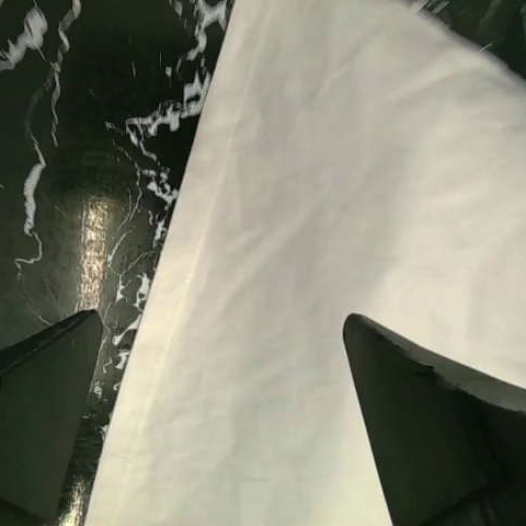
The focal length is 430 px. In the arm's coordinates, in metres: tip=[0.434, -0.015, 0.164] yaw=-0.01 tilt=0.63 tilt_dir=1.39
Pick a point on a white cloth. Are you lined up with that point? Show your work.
White cloth: at (377, 174)
Going straight down, the gripper lands at: (196, 238)
Offset right in the picture ≈ 0.132 m
Offset up in the picture ≈ 0.045 m
Picture right, in the arm's axes = (cos(yaw), sin(yaw)) = (cos(-0.01), sin(-0.01)) = (1.000, -0.010)
Picture up, in the arm's axes = (-sin(yaw), cos(yaw)) = (0.010, 1.000)
Move = offset right * picture right + offset up * picture up = 0.132 * (1.000, -0.010) + 0.045 * (0.010, 1.000) = (0.132, 0.044) m
New position = tip + move = (0.434, -0.015) + (0.132, 0.044) = (0.566, 0.029) m
Distance to move = sqrt(0.132^2 + 0.044^2) = 0.139 m
Lined up (within 0.02 m)? 0.139 >= 0.02, so no
